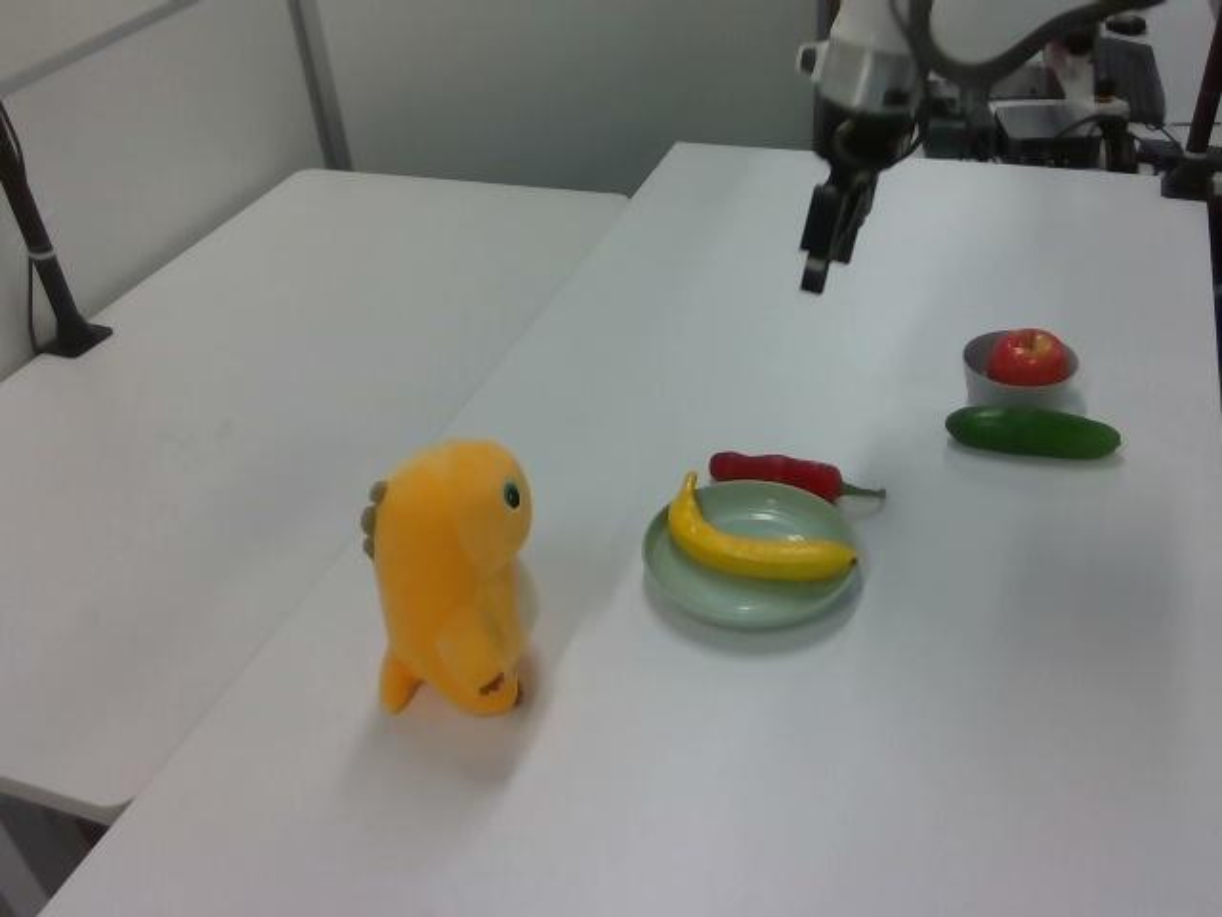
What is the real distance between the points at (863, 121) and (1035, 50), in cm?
17.6
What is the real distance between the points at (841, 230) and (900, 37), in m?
0.169
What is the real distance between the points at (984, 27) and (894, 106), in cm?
15.1
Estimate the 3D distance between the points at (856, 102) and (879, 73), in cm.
3.0
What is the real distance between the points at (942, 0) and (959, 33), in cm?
2.6
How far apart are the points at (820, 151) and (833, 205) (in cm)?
6.0
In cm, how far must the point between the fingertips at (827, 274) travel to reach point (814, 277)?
5.9
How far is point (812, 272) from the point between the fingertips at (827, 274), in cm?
6.1
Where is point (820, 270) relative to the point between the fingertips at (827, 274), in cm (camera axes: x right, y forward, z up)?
-1.8, -5.9, -0.6
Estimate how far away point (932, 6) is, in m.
0.851
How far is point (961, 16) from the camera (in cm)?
83.9
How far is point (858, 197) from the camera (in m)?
1.044
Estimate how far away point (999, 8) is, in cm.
82.9
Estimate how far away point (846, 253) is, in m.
1.140
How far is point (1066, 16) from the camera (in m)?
0.826
